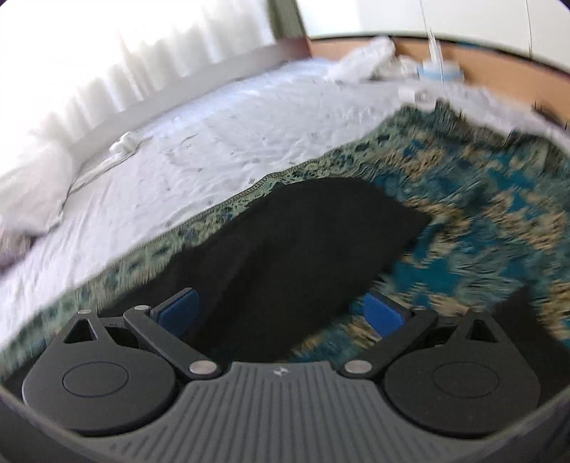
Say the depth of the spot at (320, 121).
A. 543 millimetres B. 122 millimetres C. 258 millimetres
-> A.
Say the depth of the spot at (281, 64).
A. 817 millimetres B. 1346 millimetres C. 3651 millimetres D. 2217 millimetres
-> B.
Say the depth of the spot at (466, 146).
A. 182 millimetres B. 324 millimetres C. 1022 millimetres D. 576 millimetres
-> B.
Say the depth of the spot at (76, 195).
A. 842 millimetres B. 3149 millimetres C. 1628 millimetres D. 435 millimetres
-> A.
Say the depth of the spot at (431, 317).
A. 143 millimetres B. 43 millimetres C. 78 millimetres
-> C.
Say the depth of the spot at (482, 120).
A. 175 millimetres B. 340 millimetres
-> B.
